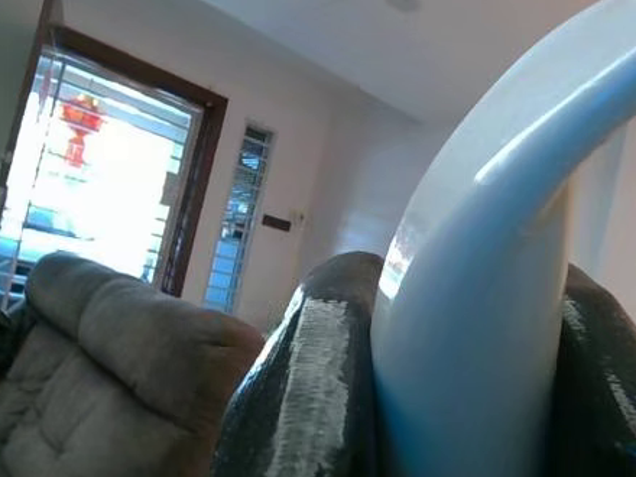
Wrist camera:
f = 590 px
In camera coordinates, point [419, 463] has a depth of 61 millimeters.
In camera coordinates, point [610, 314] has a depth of 64 millimeters.
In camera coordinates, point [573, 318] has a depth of 63 millimeters.
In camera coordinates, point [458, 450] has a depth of 60 millimeters.
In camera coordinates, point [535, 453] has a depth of 61 millimeters.
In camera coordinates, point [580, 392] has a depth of 57 millimeters.
